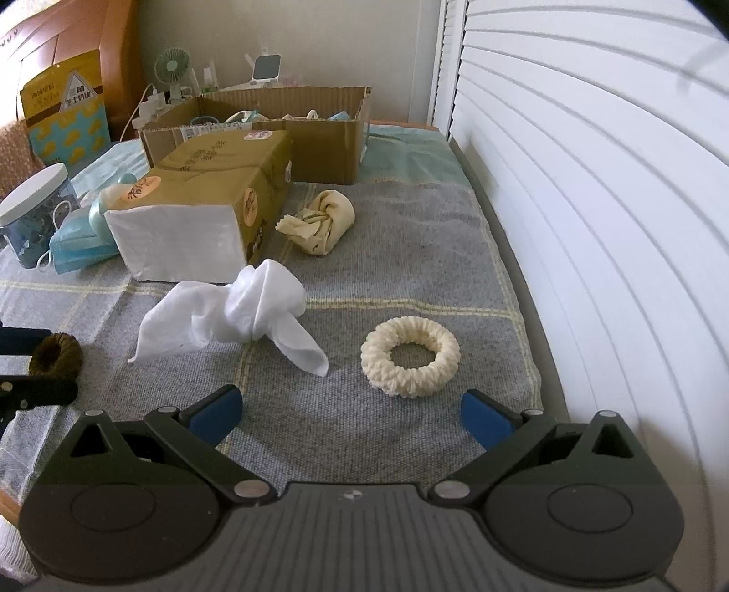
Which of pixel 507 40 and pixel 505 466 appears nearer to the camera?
pixel 505 466

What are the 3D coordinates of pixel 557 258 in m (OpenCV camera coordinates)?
(0.128, -0.034, 0.184)

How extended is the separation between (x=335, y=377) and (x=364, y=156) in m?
0.263

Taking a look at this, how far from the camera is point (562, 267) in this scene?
6.98 inches

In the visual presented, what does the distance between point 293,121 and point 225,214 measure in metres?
0.135

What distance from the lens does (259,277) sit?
15.2 centimetres

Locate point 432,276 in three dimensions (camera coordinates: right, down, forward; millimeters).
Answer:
(49, -23, 209)

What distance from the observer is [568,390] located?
16.0 cm

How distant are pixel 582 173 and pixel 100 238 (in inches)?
13.09

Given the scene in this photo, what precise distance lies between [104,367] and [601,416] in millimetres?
233

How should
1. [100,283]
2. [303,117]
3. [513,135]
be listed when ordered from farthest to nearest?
[303,117] → [513,135] → [100,283]

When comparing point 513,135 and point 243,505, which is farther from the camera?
point 513,135

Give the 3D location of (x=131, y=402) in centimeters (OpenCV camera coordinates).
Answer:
(-11.6, 4.7, 14.6)

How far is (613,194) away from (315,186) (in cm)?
23.9

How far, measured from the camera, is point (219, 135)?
237mm

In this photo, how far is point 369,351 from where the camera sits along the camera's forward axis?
154mm

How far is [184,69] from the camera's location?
61.1cm

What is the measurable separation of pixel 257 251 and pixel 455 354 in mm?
136

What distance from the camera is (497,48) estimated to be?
24.6cm

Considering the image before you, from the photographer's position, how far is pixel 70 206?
0.248 metres

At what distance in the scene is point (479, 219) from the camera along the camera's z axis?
260 millimetres

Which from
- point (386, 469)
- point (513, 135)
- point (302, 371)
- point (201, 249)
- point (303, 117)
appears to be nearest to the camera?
point (386, 469)

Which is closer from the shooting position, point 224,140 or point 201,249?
point 201,249
